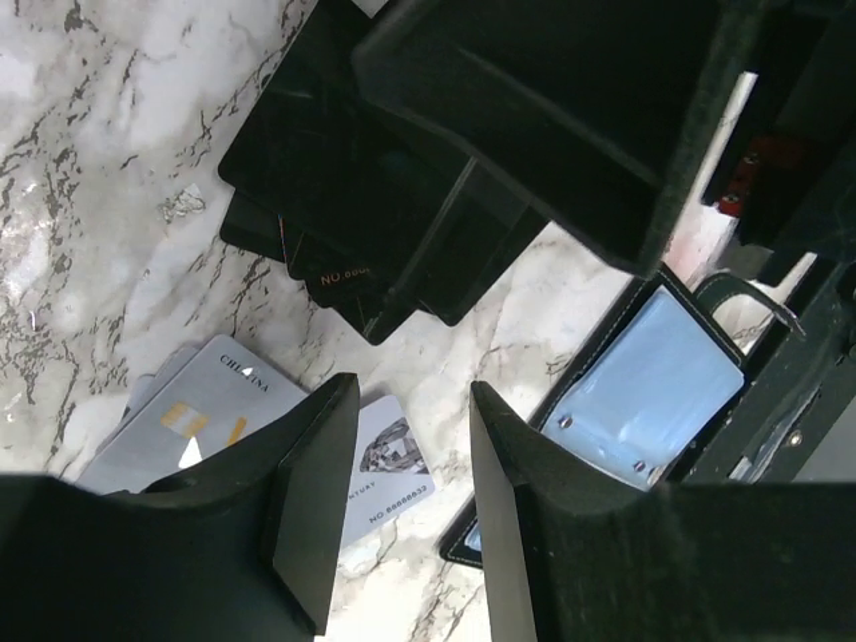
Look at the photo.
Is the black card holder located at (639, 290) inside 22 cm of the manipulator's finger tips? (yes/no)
yes
